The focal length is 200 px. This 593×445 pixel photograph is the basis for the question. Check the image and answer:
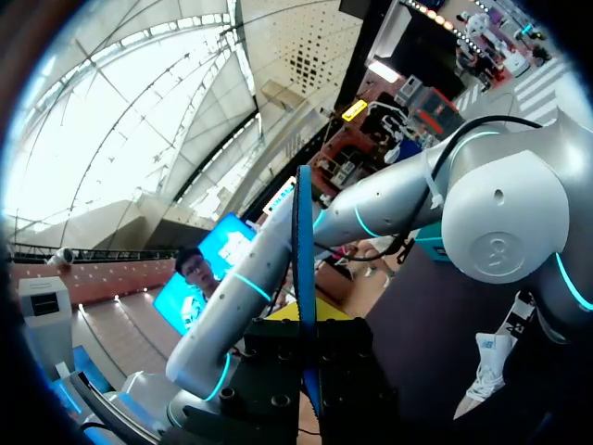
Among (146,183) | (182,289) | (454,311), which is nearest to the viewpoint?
(454,311)

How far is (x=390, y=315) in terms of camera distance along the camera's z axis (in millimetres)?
710

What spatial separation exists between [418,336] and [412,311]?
0.13m

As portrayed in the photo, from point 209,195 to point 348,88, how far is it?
5.79 m

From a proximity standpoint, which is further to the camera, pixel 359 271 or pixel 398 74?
pixel 398 74

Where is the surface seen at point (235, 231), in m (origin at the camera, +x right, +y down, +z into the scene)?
(-0.583, 0.025, 1.474)

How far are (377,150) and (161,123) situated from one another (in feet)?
19.99

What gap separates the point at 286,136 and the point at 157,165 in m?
4.08

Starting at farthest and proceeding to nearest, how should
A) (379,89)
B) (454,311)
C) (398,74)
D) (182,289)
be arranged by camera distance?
(379,89) → (398,74) → (182,289) → (454,311)

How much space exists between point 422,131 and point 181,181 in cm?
675.3

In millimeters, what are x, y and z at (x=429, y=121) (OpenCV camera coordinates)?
(2305, -2039, 2817)

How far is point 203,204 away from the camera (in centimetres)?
561.4

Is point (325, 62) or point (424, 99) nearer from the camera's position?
point (424, 99)

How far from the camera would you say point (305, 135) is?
6.72 m

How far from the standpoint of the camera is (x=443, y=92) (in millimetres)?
3412

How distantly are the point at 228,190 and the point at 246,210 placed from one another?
1.13m

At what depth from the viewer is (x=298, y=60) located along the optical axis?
4.12 metres

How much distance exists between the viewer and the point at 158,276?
3139 millimetres

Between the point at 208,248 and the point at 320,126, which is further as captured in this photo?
the point at 320,126

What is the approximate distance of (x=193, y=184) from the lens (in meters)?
4.97

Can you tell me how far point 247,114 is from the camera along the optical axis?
16.978 feet

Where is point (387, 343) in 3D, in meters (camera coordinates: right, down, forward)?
(0.293, 0.431, 0.596)

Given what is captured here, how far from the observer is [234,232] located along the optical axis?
1467 mm
